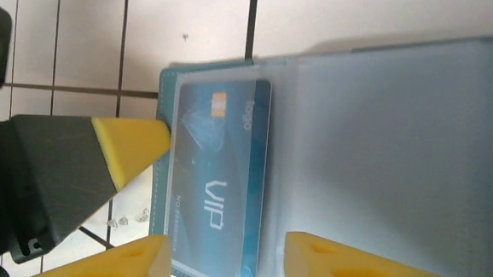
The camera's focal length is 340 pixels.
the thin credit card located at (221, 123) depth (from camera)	0.15 metres
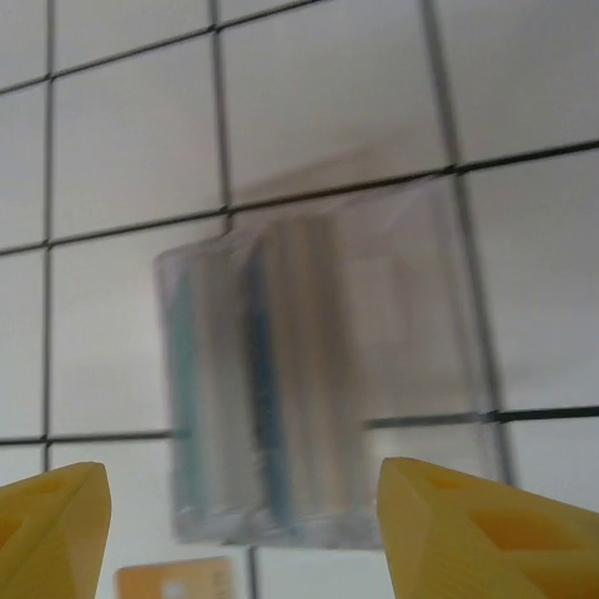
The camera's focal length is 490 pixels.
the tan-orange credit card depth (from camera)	0.21 metres
